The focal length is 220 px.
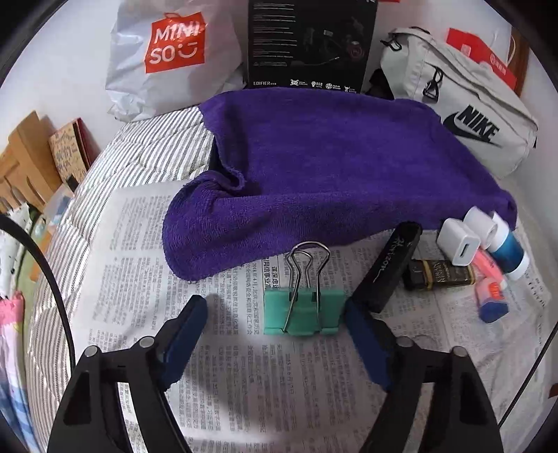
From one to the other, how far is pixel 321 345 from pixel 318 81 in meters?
0.39

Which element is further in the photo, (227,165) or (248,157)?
(248,157)

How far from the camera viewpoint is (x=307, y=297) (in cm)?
10.5

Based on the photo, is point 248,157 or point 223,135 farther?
point 248,157

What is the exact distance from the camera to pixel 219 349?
10.4 cm

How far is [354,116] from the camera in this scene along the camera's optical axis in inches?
9.67

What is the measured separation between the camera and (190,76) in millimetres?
216

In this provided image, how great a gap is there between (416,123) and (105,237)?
0.42 m

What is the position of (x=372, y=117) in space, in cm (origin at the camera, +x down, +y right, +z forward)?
(-18.0, 13.9, 24.7)

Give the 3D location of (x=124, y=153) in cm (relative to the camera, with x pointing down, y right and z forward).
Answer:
(-11.7, -19.9, 21.3)

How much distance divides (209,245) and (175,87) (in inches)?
10.80

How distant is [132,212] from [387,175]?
0.782ft

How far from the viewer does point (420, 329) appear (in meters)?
0.11

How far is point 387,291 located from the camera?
0.11 m

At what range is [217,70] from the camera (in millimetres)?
237

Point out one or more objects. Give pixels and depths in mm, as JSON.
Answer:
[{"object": "newspaper", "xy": [244, 376], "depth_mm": 96}, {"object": "black bar", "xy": [389, 265], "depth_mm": 121}, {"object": "purple towel", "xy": [331, 174], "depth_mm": 176}]

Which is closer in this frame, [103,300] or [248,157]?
[103,300]

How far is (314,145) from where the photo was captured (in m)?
0.20
